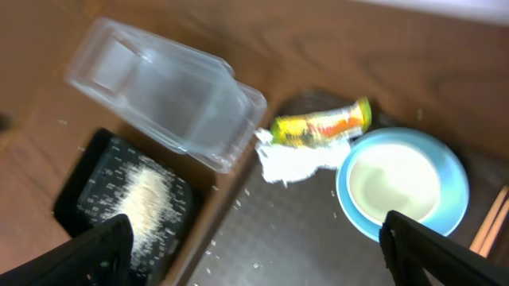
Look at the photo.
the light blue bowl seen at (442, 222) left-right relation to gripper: right
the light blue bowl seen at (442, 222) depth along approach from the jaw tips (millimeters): 124
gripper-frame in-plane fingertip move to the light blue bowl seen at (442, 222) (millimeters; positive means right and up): 186, -104
